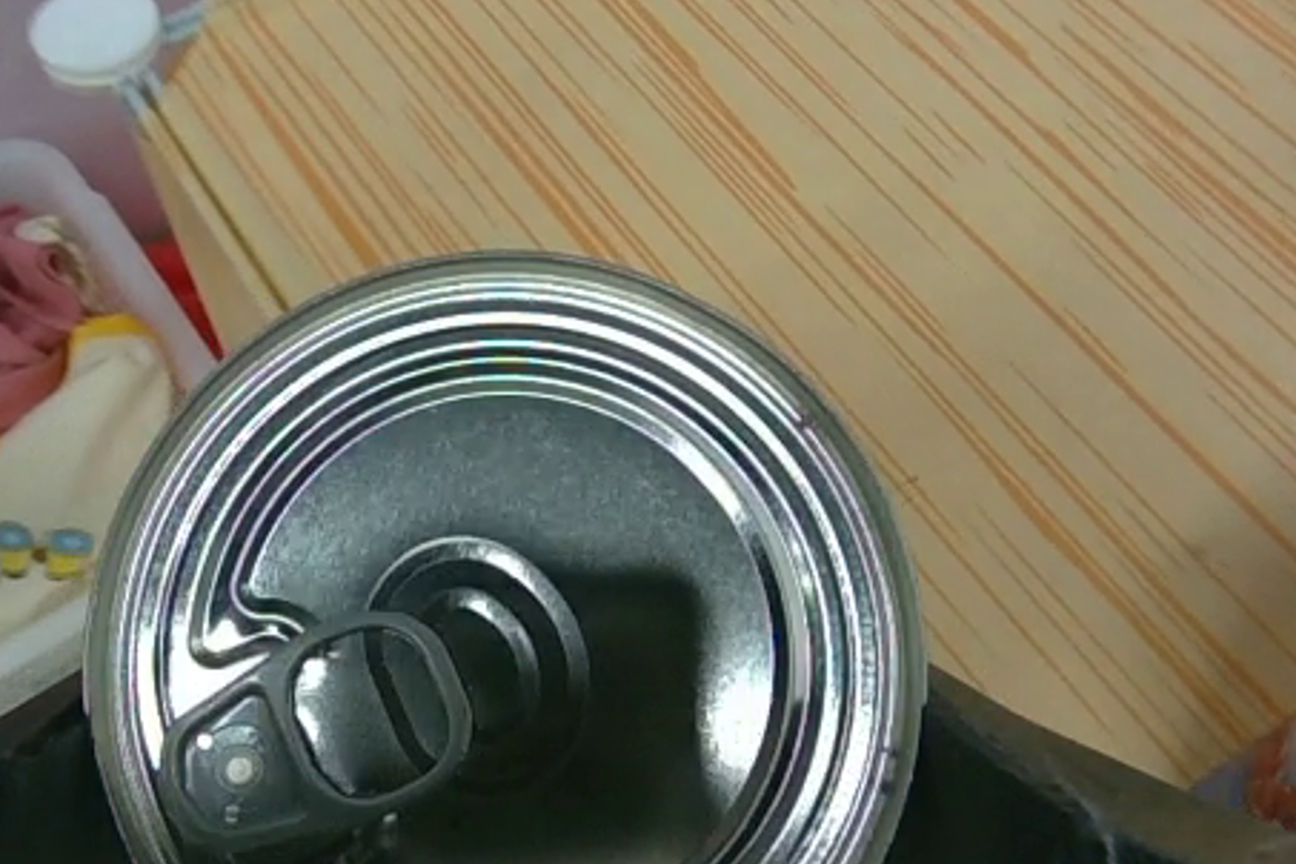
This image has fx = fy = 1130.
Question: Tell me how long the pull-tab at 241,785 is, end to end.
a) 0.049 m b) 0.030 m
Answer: b) 0.030 m

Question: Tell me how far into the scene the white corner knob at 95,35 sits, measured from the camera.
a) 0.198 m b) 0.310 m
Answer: b) 0.310 m

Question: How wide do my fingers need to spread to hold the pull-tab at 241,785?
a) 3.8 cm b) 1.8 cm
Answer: b) 1.8 cm

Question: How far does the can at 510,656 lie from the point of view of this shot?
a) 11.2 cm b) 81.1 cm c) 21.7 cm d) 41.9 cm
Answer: a) 11.2 cm

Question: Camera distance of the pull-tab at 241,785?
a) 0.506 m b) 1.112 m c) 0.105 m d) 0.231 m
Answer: c) 0.105 m

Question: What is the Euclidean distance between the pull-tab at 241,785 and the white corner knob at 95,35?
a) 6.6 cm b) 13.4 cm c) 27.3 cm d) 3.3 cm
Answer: c) 27.3 cm

